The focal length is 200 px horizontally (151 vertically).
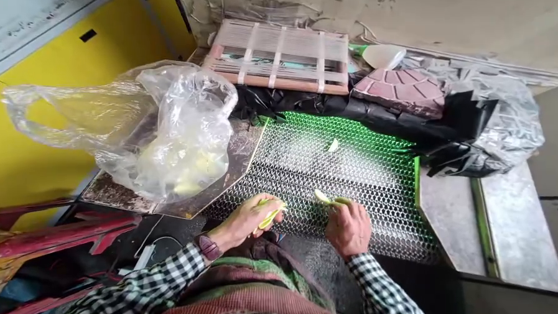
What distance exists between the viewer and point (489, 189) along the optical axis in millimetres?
499

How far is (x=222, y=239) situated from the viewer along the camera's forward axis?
0.320m

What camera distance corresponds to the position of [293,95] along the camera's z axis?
1.292 ft

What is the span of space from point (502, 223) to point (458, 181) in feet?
0.443

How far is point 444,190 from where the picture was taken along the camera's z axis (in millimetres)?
503

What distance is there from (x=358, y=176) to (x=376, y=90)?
284 mm

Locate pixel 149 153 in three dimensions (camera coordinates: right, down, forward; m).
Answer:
(-0.194, -0.007, 0.293)

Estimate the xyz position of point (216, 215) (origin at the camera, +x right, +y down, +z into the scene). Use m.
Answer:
(-0.147, 0.181, 0.478)

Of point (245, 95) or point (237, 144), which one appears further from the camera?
point (237, 144)

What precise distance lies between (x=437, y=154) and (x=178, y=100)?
22.36 inches

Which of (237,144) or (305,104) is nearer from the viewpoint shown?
(305,104)

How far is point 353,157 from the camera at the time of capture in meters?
0.545

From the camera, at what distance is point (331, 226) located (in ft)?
1.414

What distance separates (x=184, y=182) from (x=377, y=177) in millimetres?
471

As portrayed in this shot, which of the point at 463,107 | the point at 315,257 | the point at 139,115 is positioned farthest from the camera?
the point at 315,257

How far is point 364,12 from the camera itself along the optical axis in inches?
15.11

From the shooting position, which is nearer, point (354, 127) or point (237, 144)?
point (237, 144)

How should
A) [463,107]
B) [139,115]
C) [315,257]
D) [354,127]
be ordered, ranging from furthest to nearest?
1. [315,257]
2. [354,127]
3. [139,115]
4. [463,107]

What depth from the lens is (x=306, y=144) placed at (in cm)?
54.3

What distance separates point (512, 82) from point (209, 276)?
857 millimetres

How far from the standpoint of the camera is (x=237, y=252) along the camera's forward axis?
0.489 meters

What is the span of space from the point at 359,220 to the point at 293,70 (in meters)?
0.449

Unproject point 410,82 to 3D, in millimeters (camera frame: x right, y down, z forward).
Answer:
(285, -214, 405)
